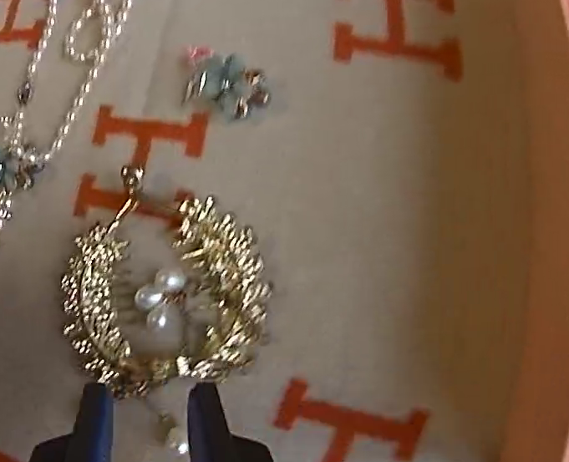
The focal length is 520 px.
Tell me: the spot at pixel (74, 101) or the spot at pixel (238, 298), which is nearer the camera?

The spot at pixel (238, 298).

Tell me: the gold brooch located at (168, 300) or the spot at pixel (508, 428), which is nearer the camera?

The spot at pixel (508, 428).

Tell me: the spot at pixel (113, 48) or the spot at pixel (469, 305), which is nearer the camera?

The spot at pixel (469, 305).

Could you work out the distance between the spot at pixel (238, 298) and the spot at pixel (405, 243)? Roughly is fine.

0.05 m.

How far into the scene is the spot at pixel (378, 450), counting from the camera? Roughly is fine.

0.14 m.

